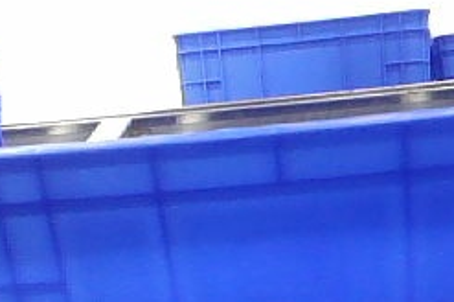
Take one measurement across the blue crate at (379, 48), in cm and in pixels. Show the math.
Actual span ~ 41.4 cm
Opposite edges: (181, 70), (430, 45)
Span in the image = sqrt((430 - 181)**2 + (70 - 45)**2) = 250 px
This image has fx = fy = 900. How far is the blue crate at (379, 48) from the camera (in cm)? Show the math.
Distance = focal length * actual span / span in the image = 900 * 41.4 / 250 = 149.0 cm
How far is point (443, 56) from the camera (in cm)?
184.0
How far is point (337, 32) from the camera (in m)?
1.50
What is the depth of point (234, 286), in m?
0.53
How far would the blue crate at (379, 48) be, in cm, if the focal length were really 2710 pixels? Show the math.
Distance = focal length * actual span / span in the image = 2710 * 41.4 / 250 = 448.8 cm
